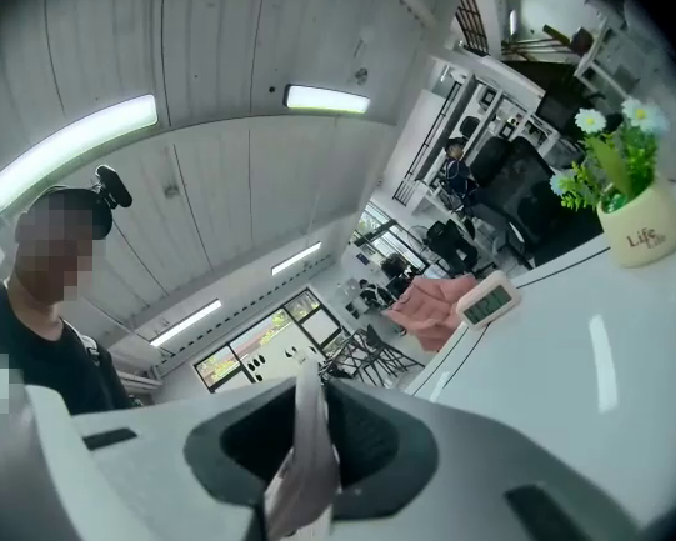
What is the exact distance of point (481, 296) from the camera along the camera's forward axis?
0.361 meters

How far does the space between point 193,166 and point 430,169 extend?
127.19 inches

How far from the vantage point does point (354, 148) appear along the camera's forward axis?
2.823 m

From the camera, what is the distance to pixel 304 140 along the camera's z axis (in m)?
2.080

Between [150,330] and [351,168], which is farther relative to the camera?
[351,168]

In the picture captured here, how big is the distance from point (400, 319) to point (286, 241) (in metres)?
2.317

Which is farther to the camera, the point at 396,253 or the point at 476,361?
the point at 396,253

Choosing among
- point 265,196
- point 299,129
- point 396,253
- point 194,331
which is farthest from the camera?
point 396,253

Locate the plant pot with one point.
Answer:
(641, 234)

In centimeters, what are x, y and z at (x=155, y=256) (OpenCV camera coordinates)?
(-200.5, -20.3, 155.4)

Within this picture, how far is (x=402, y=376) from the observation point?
2.261 metres

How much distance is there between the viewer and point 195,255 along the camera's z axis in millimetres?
2033

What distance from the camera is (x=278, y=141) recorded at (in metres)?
1.844

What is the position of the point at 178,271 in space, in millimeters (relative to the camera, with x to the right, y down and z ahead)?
(-2042, -25, 1943)

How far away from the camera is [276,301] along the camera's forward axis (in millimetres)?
4519

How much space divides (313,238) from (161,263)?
2.718 meters

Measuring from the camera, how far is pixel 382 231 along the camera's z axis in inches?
201.20

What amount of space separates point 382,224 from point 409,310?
3746 millimetres
